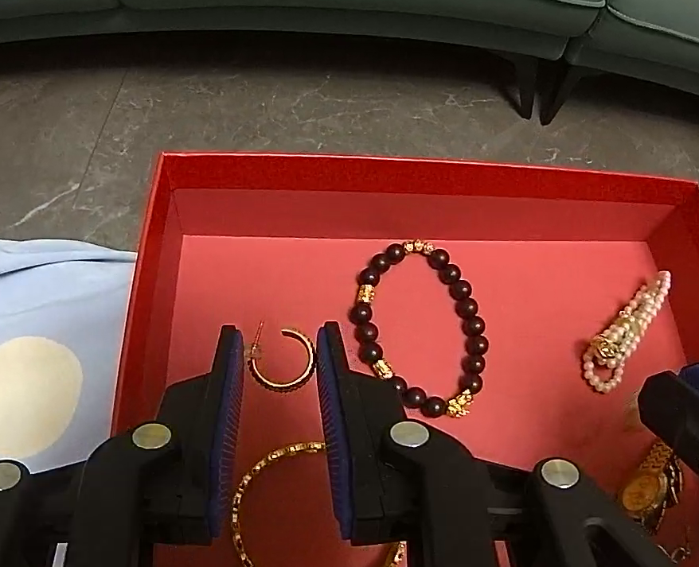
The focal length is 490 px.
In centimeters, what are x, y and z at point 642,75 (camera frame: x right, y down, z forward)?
(52.0, -33.0, 68.6)

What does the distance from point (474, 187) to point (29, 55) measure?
103.6 cm

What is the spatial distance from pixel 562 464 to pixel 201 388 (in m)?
0.07

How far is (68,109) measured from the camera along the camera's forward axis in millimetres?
733

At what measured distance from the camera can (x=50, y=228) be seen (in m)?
0.62

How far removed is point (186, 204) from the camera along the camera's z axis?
0.18 meters

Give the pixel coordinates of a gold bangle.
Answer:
(320, 522)

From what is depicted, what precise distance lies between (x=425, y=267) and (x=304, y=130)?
621 millimetres

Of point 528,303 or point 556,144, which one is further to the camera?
point 556,144

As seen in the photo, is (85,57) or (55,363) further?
(85,57)

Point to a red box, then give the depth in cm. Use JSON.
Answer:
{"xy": [439, 180], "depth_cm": 17.8}

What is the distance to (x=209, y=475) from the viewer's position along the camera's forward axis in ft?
0.24

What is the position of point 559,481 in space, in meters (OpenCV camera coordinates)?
(0.035, 0.033, 0.071)

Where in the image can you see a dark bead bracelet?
(419, 323)

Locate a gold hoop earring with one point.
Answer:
(284,363)

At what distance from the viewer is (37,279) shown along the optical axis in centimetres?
17.7

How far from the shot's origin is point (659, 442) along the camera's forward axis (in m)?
0.17

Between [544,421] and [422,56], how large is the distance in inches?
34.78

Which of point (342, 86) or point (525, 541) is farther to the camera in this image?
point (342, 86)

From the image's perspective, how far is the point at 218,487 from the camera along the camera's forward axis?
0.240ft

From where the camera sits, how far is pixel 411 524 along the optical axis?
73 mm
